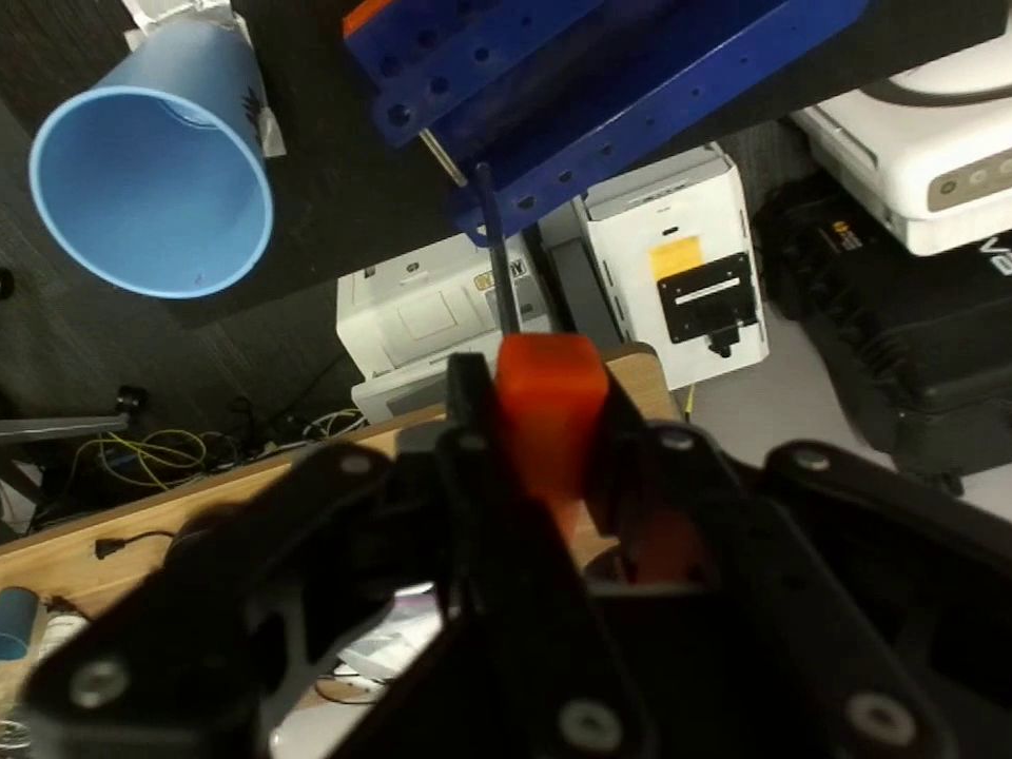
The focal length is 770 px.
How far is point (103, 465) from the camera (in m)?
1.862
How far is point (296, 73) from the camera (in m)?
0.388
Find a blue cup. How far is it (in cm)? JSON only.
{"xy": [151, 188], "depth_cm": 34.3}
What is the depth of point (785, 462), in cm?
12.0
